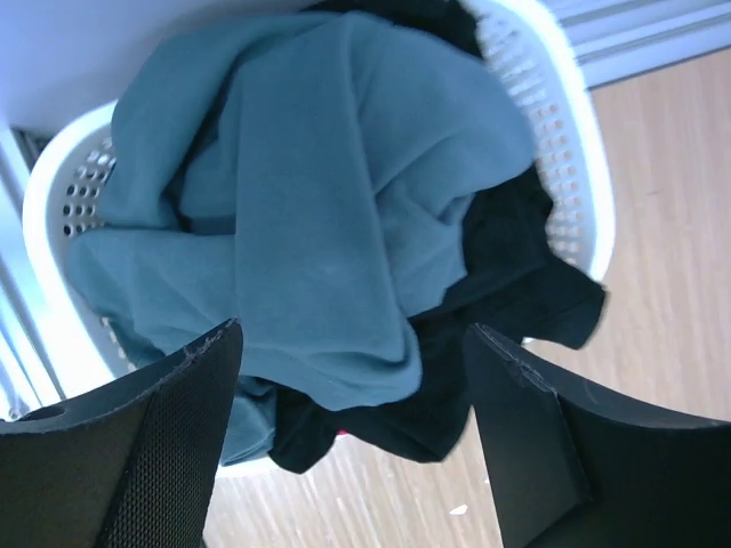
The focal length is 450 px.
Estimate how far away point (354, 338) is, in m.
0.20
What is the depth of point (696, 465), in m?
0.05
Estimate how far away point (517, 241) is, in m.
0.29
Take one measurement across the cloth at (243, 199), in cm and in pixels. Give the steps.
Physical size: about 18.5 cm
Endpoints: (112, 135), (442, 298)
Size in pixels = sqrt((442 - 112)^2 + (298 - 135)^2) = 368 px
